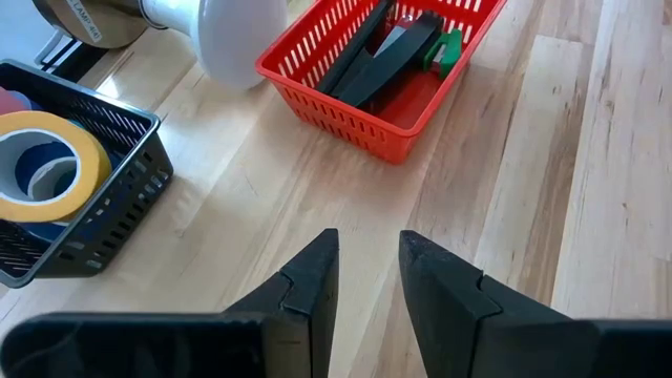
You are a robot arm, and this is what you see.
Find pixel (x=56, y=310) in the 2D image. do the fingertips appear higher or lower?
higher
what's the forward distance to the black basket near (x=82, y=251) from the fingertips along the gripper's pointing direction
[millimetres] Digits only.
75
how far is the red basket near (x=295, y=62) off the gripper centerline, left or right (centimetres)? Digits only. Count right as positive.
-4
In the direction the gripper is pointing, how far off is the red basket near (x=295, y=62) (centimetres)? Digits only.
17
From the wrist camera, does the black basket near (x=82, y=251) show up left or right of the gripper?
left
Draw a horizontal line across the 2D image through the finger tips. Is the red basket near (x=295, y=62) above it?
yes
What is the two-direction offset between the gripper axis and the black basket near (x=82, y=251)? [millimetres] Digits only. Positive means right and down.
-159, 44
